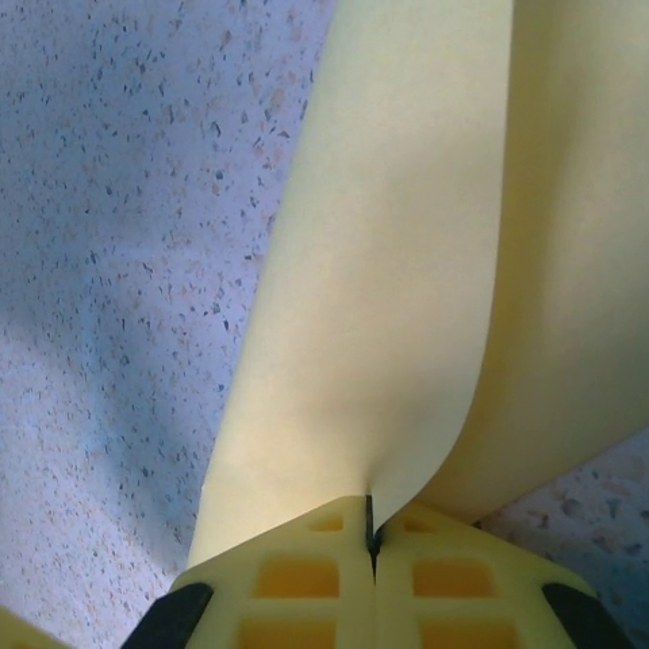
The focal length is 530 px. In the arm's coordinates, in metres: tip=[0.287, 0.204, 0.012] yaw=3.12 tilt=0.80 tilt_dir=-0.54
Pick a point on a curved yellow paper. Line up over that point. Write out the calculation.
Curved yellow paper: pixel (349, 399)
Spot straight below the gripper: (397, 515)
Offset right in the image ≈ -0.004 m
Offset up in the image ≈ 0.023 m
Image right, in the arm's axes = (cos(yaw), sin(yaw)) = (cos(3.12), sin(3.12)) = (-1.000, 0.022)
Image up, in the arm's axes = (-sin(yaw), cos(yaw)) = (-0.022, -1.000)
Move = offset right × image right + offset up × image up = -0.004 × (-1.000, 0.022) + 0.023 × (-0.022, -1.000) = (0.003, -0.023) m
New position = tip + move = (0.287, 0.204) + (0.003, -0.023) = (0.290, 0.181) m
Length of the move = √(0.003² + (-0.023)²) = 0.023 m
Lined up to begin with (within 0.02 m)? 0.023 ≥ 0.02, so no
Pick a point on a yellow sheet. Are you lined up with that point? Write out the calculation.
Yellow sheet: pixel (634, 176)
Spot straight below the gripper: (397, 515)
Offset right in the image ≈ 0.041 m
Offset up in the image ≈ 0.055 m
Image right, in the arm's axes = (cos(yaw), sin(yaw)) = (cos(3.12), sin(3.12)) = (-1.000, 0.022)
Image up, in the arm's axes = (-sin(yaw), cos(yaw)) = (-0.022, -1.000)
Move = offset right × image right + offset up × image up = 0.041 × (-1.000, 0.022) + 0.055 × (-0.022, -1.000) = (-0.042, -0.054) m
New position = tip + move = (0.287, 0.204) + (-0.042, -0.054) = (0.245, 0.150) m
Length of the move = √((-0.042)² + (-0.054)²) = 0.068 m
Lined up (within 0.02 m)? 0.068 ≥ 0.02, so no
